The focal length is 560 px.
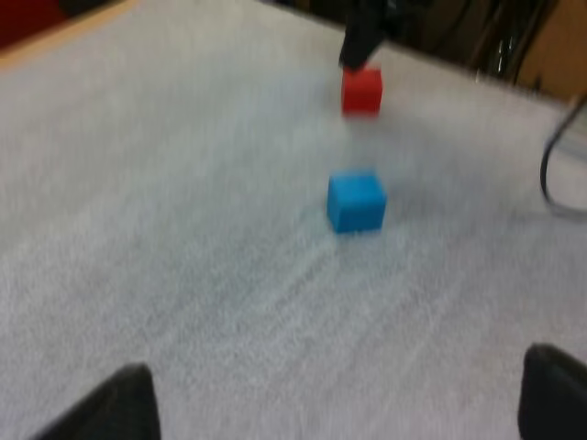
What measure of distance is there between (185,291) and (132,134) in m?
0.200

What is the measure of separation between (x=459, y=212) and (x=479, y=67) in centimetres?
83.6

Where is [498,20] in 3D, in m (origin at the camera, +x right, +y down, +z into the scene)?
(0.386, -0.418, 1.123)

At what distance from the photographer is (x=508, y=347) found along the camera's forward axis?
399 mm

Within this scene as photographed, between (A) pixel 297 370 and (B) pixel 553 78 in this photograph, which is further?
(B) pixel 553 78

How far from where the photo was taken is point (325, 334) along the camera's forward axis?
0.396 metres

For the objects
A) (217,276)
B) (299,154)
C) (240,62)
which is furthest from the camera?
(240,62)

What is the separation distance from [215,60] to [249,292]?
0.333 m

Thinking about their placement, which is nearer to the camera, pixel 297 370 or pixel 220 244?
pixel 297 370

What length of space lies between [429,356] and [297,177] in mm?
203

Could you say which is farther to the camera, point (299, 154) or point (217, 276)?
point (299, 154)

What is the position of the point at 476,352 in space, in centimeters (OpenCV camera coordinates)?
(12.1, 8.6, 39.5)

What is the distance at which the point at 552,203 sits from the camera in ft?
1.653

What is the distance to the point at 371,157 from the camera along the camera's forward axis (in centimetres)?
53.6

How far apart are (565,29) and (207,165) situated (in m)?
0.994

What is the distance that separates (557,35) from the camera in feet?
3.938

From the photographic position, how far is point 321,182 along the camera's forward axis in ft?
1.659

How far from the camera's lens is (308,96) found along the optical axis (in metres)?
0.600

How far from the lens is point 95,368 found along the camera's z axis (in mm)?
368

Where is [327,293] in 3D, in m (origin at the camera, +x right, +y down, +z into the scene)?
(0.017, 0.048, 0.420)

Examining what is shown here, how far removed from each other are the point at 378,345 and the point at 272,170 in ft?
0.650

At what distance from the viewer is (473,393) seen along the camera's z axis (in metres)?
0.374

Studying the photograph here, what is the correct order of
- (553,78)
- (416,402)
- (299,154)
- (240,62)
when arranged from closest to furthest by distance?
(416,402) → (299,154) → (240,62) → (553,78)
